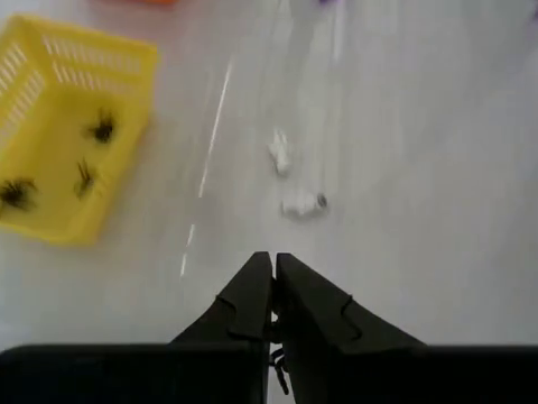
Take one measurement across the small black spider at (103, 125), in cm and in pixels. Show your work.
True size ≈ 2.3 cm
Edges: (96, 139), (110, 114)
Apparent size = √((110 − 96)² + (139 − 114)²) = 29 px
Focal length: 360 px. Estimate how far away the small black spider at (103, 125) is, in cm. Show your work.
Depth = focal length × true size / apparent size = 360 × 2.3 / 29 = 28.6 cm
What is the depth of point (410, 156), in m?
0.296
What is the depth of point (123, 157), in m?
0.253
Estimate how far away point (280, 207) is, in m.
0.272
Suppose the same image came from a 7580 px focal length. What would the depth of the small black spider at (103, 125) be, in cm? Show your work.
Depth = focal length × true size / apparent size = 7580 × 2.3 / 29 = 601.2 cm
